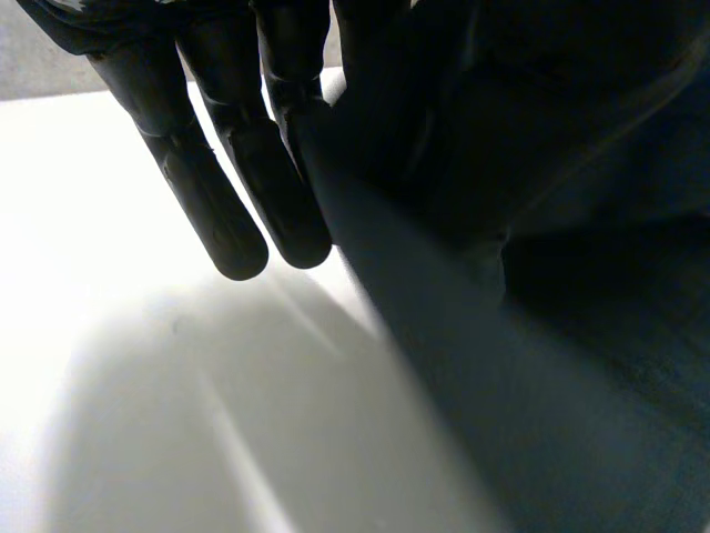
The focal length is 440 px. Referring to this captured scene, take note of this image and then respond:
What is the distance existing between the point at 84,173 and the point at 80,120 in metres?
0.131

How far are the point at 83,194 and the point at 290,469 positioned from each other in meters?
0.290

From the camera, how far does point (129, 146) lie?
0.442 metres

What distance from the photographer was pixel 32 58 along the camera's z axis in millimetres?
510

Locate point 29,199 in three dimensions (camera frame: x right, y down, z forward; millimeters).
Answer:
(-266, -58, 351)

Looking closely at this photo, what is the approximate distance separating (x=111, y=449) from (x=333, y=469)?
4.72 inches

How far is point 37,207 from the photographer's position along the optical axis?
34.4cm

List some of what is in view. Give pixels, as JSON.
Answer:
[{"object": "shorts", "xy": [533, 222]}]

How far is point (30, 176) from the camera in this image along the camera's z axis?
0.380 m

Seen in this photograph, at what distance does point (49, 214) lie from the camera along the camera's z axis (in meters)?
0.339

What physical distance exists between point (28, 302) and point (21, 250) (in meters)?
0.053

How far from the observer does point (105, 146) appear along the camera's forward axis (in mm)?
437

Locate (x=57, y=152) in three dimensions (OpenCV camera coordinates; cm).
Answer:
(-28.9, -11.4, 41.7)

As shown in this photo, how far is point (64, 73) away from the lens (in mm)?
533

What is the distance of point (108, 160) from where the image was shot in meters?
0.416
